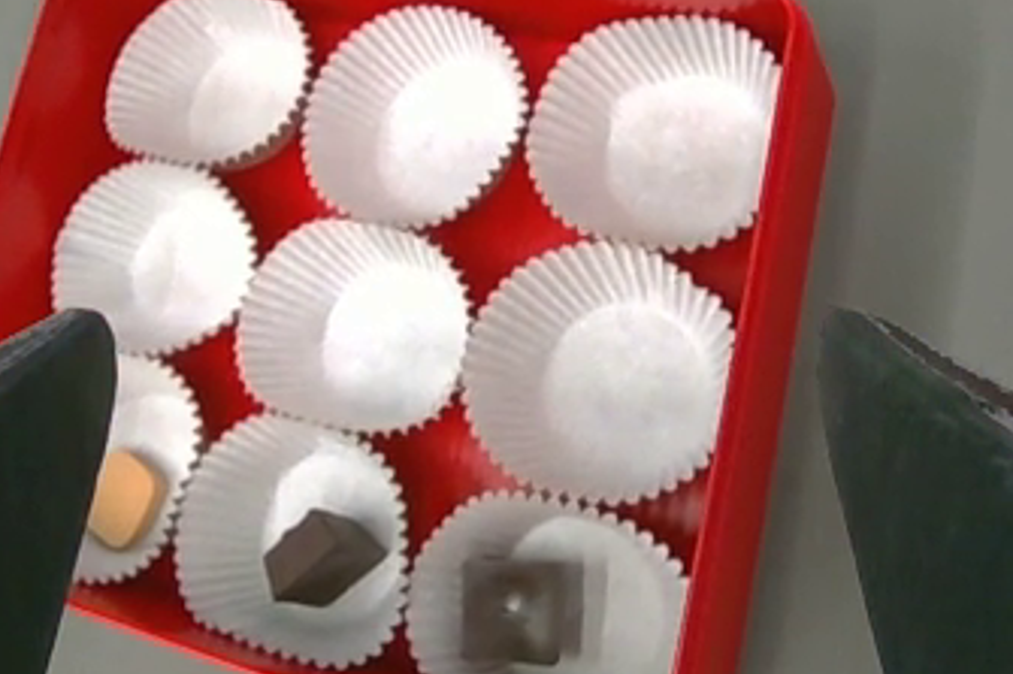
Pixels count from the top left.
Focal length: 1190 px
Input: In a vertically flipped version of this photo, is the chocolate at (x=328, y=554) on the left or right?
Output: left
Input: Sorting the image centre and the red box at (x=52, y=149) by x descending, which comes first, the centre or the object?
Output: the centre
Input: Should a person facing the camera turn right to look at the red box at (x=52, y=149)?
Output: yes
